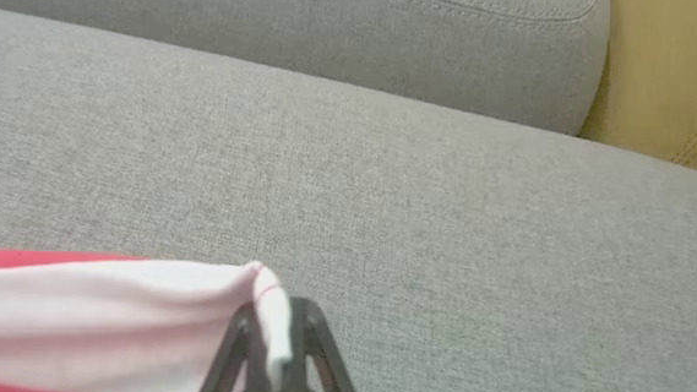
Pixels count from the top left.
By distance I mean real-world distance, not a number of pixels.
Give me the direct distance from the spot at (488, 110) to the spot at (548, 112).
It comes to 47 mm.

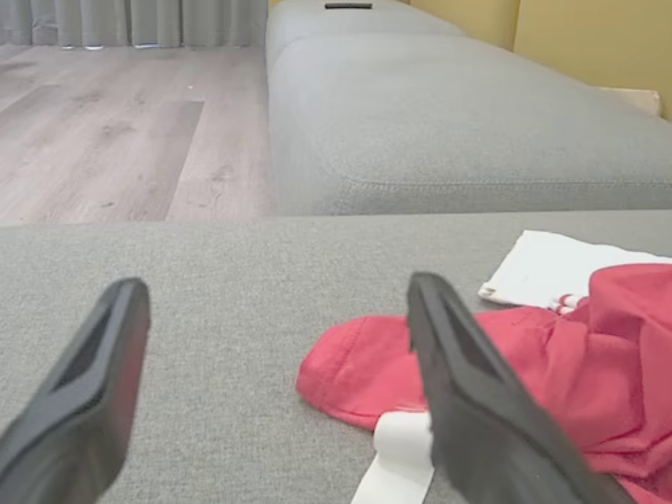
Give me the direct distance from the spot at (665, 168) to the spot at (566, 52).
It comes to 761 mm.

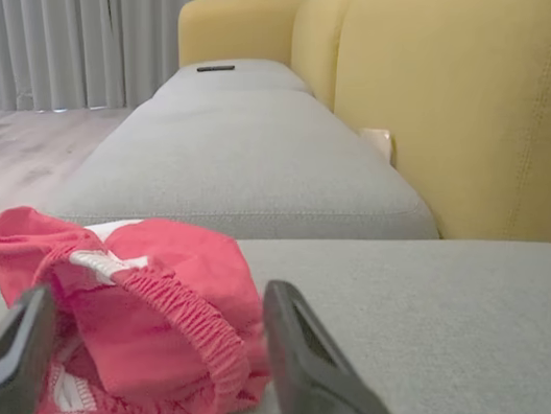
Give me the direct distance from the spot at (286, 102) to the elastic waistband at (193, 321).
It comes to 1214 mm.

